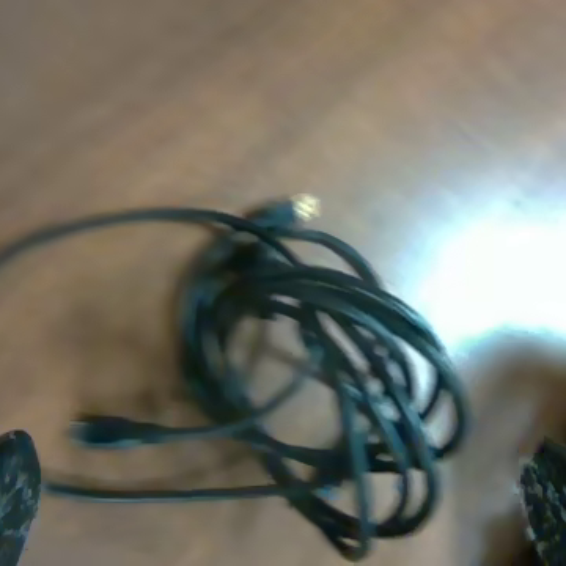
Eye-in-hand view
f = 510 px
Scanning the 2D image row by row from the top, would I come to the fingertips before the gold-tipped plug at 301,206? Nope.
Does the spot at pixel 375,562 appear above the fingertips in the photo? Nope.
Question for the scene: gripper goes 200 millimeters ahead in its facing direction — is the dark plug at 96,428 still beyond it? Nope.
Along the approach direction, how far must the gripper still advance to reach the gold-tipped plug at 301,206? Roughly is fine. The forward offset of the gold-tipped plug at 301,206 from the gripper's fingertips along the tool axis is 22 centimeters.
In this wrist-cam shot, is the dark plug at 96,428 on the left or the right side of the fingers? Relative to the end effector, the dark plug at 96,428 falls on the left.
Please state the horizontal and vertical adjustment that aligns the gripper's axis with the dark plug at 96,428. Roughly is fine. To center the dark plug at 96,428 on the tool axis, the gripper moves 10 centimeters to the left and 10 centimeters down.
